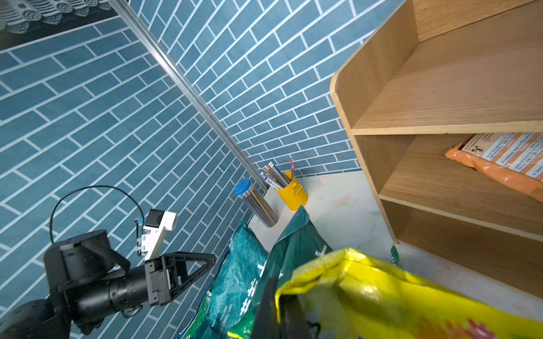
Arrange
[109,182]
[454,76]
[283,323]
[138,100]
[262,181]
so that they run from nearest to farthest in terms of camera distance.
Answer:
[283,323] → [454,76] → [109,182] → [138,100] → [262,181]

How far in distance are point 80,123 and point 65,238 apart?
306mm

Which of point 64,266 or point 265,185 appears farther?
point 265,185

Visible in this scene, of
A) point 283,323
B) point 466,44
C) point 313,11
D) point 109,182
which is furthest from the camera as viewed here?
point 109,182

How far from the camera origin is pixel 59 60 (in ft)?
1.79

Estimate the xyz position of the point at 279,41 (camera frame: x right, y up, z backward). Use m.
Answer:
(0.016, 0.345, -0.526)

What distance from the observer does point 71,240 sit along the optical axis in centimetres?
28.4

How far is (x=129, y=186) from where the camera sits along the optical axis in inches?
24.65

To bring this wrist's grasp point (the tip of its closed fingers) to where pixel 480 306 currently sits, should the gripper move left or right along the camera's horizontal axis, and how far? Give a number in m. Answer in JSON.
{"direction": "right", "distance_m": 0.085}

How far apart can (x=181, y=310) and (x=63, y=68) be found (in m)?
0.80

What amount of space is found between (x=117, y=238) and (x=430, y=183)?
81.9 cm

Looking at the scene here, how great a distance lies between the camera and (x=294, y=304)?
0.07m

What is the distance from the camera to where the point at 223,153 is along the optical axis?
2.939 feet

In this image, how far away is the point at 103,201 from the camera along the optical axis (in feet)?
1.90

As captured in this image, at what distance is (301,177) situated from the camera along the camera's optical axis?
884 millimetres

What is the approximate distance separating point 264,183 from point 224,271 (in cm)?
67.6

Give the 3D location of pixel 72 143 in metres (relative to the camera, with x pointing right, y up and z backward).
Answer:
(-0.575, 0.084, -0.543)

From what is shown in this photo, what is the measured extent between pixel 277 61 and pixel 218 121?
411 mm

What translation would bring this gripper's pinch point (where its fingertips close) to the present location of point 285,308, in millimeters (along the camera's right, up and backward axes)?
(4, 4, 24)

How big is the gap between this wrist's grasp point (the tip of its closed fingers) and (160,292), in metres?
0.28

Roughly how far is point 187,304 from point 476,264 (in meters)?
0.83

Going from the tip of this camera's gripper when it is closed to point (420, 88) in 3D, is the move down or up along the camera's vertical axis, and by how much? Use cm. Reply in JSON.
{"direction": "up", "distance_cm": 16.8}

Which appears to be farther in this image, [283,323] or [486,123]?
[486,123]

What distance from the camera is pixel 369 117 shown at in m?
0.30

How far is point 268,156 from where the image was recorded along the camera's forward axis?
893 millimetres

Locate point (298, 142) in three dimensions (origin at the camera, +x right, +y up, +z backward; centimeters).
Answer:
(9.8, 12.0, -75.8)

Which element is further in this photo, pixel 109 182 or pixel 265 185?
pixel 265 185
